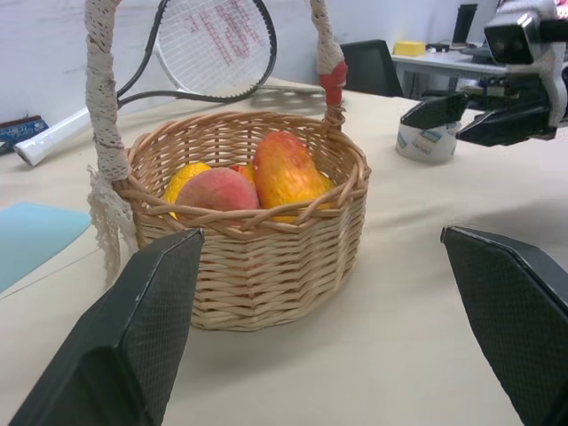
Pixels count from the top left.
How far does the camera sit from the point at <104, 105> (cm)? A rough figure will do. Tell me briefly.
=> The depth of the point at <104, 105> is 21 cm.
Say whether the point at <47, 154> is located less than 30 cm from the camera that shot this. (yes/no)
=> No.
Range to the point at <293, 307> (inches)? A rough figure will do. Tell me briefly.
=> Along the camera's viewing axis, the point at <293, 307> is 10 in out.
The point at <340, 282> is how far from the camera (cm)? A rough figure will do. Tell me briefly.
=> From where the picture was taken, the point at <340, 282> is about 29 cm away.
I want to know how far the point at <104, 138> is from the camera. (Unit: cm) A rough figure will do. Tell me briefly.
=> From the lens, the point at <104, 138> is about 22 cm away.
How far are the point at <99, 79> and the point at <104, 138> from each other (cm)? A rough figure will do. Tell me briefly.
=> The point at <99, 79> and the point at <104, 138> sit about 4 cm from each other.
